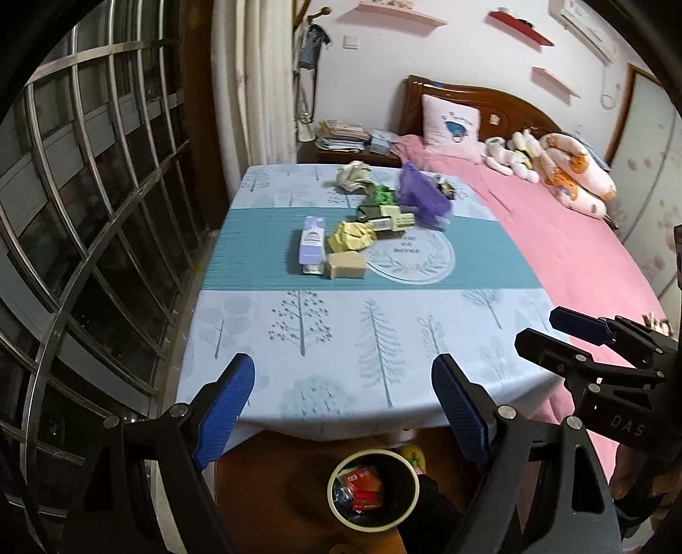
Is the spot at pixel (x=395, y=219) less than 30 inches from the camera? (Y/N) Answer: Y
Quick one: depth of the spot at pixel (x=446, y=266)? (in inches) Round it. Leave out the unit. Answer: 18
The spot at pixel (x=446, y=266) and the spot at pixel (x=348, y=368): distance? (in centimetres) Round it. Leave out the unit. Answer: 27
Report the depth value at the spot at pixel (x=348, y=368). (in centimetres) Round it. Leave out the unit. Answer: 31
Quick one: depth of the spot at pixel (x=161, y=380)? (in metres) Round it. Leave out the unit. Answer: 0.56
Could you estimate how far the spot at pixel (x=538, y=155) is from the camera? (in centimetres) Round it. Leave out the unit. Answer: 126
